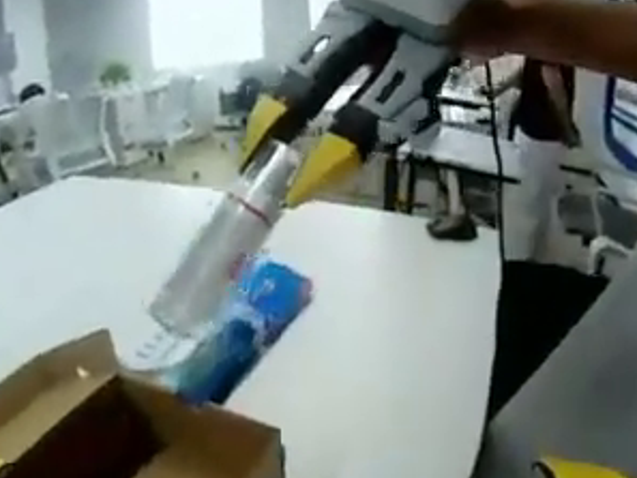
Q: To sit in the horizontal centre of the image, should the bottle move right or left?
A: right
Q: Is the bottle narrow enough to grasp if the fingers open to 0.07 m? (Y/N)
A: Y
